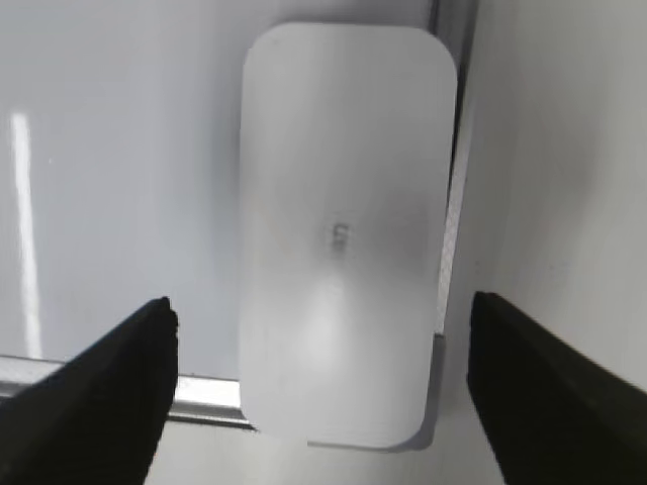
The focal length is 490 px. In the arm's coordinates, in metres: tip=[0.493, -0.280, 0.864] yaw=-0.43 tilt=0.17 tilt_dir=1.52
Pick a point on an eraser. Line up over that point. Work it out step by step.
Eraser: at (344, 232)
Spot straight below the gripper: (326, 273)
Gap right in the image ≈ 0.006 m
Gap up in the image ≈ 0.014 m
Image right, in the arm's axes = (cos(yaw), sin(yaw)) = (cos(-0.43), sin(-0.43)) = (0.909, -0.417)
Image up, in the arm's axes = (-sin(yaw), cos(yaw)) = (0.417, 0.909)
Move = gap right × image right + gap up × image up = 0.006 × (0.909, -0.417) + 0.014 × (0.417, 0.909) = (0.011, 0.010) m
Goal = tip + move = (0.493, -0.280) + (0.011, 0.010) = (0.504, -0.270) m
Length of the move = √(0.011² + 0.010²) = 0.015 m
Lined up before moving (within 0.02 m)? 0.015 < 0.02, so yes
